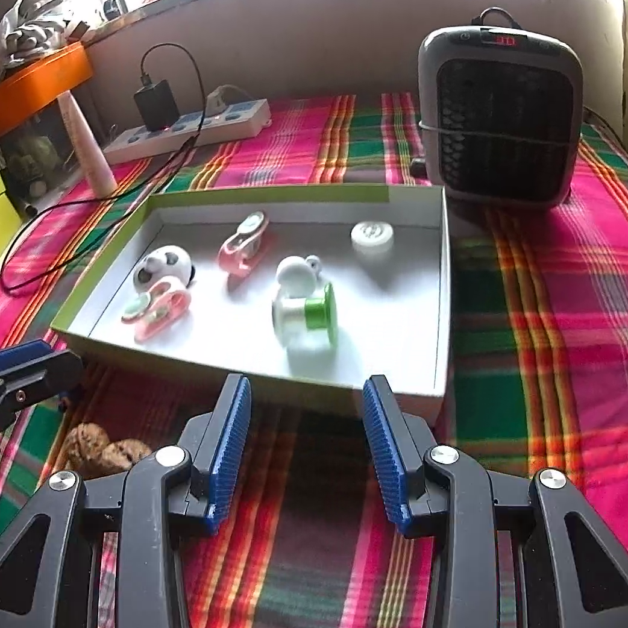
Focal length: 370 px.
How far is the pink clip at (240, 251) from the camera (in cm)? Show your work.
True size ≈ 4.8 cm
Endpoints: (226, 272), (266, 216)
Apparent size = sqrt((266 - 226)^2 + (272 - 216)^2) = 69 px
Depth = focal length * true size / apparent size = 370 * 4.8 / 69 = 25.7 cm
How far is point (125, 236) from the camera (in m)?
0.272
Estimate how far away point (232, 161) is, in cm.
38.2
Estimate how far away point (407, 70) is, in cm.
46.8
